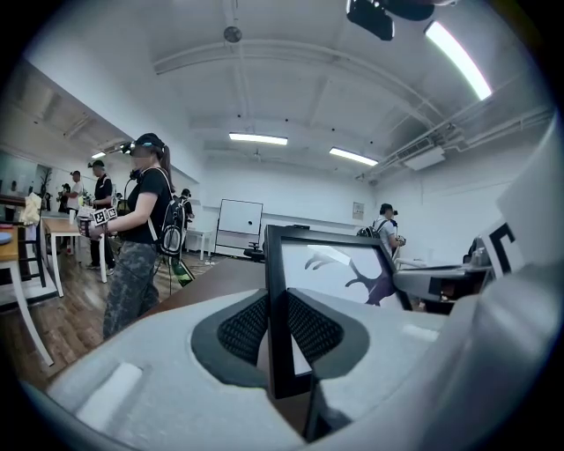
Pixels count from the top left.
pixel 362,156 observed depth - 2.473m
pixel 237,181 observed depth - 3.804m
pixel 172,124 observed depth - 1.933m
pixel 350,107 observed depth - 1.923m
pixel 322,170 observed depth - 4.038m
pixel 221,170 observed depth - 3.780m
